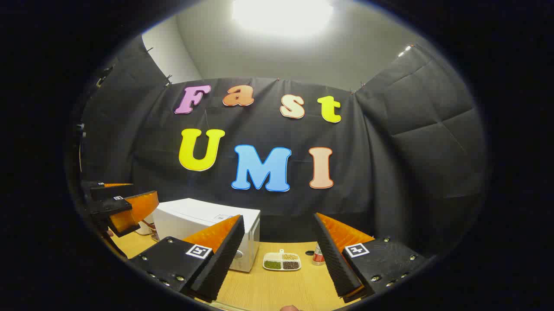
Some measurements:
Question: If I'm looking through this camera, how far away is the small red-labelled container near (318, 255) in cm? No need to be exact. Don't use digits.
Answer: forty-two centimetres

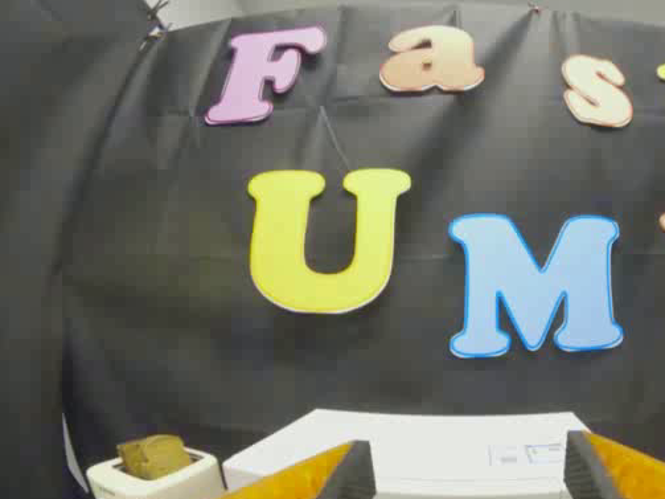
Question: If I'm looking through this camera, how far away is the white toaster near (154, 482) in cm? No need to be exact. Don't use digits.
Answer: fifty centimetres

